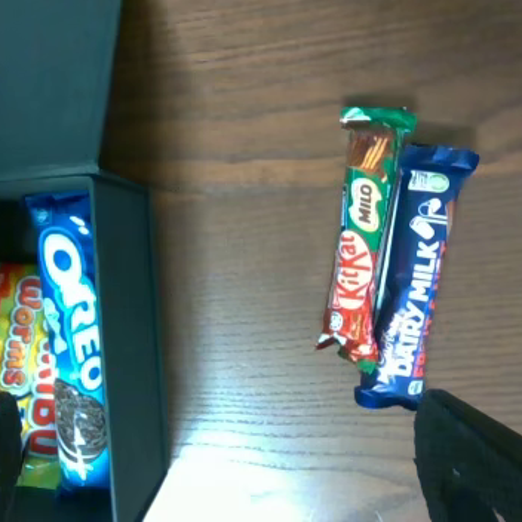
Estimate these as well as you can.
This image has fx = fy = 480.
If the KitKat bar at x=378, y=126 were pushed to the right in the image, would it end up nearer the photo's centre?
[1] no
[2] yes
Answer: [1] no
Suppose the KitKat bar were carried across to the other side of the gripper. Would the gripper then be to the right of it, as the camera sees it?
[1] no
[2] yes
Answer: [2] yes
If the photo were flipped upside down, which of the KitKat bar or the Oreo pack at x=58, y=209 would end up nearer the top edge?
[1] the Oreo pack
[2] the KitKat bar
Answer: [1] the Oreo pack
